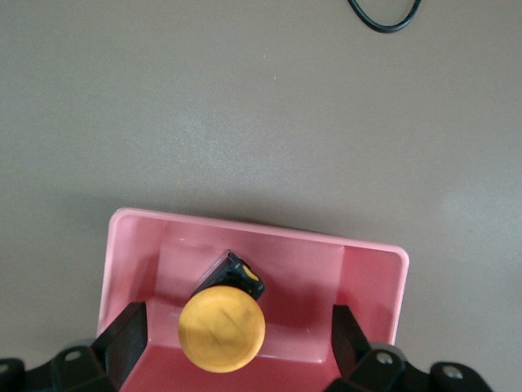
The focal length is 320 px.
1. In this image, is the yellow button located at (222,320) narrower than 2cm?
No.
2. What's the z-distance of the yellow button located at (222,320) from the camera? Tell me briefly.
About 14.0cm from the camera.
